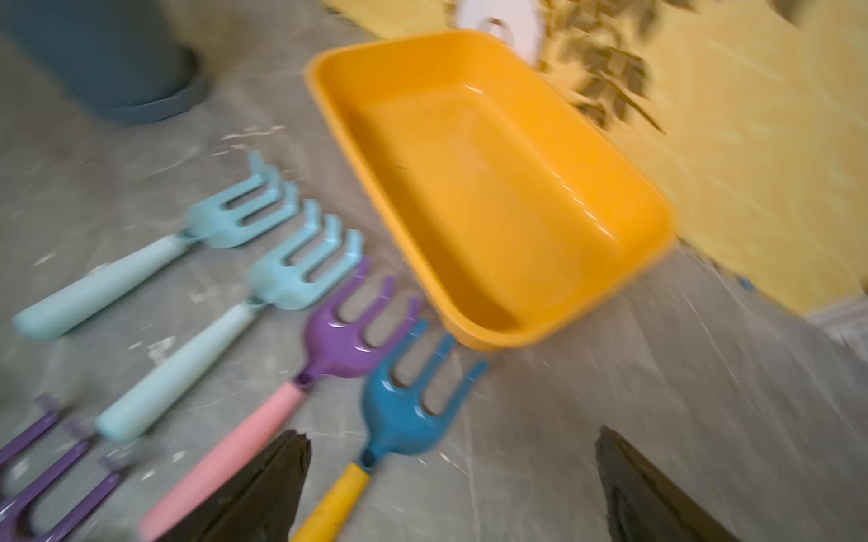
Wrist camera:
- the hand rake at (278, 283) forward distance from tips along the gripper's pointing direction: 18.1 centimetres
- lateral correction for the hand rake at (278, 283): left
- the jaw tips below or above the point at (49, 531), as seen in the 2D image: above
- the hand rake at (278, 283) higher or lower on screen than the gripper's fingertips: higher
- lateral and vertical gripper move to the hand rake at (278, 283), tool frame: 15.2 centimetres left, then 4.5 centimetres down
